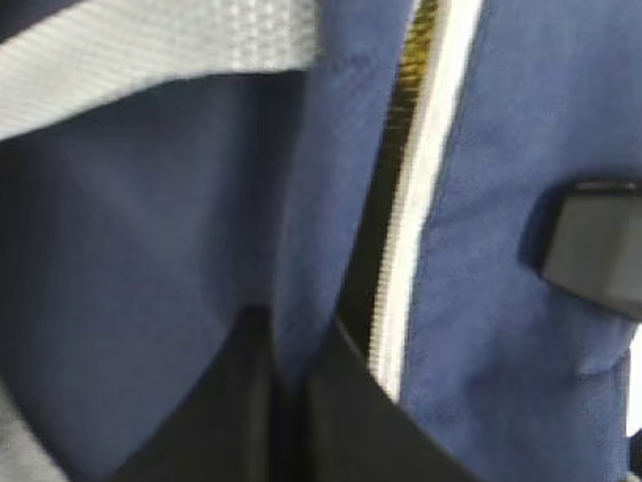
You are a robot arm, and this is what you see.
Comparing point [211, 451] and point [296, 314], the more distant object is point [296, 314].
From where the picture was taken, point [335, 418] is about 8.7 centimetres away.
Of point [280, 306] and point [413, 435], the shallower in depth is point [413, 435].
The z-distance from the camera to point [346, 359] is 10.1 centimetres.
